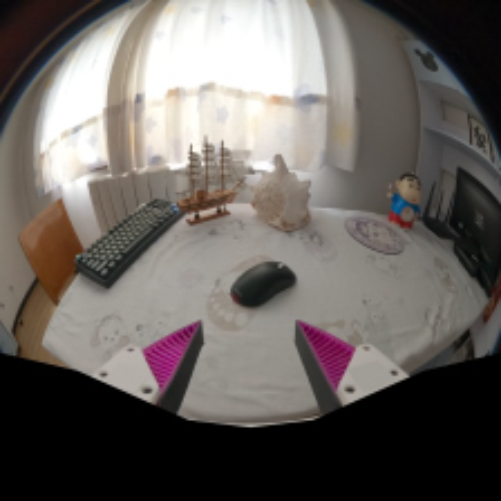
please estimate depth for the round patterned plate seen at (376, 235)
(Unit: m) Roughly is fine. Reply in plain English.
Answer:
Seen from the camera, the round patterned plate seen at (376, 235) lies at a depth of 0.53 m.
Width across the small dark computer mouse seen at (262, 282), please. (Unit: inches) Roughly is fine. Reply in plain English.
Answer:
The width across the small dark computer mouse seen at (262, 282) works out to 2 in.
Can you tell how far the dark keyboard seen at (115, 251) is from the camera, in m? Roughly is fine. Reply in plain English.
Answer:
The dark keyboard seen at (115, 251) is at a depth of 0.35 m.
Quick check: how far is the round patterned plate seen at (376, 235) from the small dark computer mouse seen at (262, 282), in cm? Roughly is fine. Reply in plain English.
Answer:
A string stretched from the round patterned plate seen at (376, 235) to the small dark computer mouse seen at (262, 282) would measure 44 cm.
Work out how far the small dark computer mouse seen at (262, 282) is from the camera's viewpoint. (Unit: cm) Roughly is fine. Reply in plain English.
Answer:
The small dark computer mouse seen at (262, 282) has a depth from the camera of 33 cm.
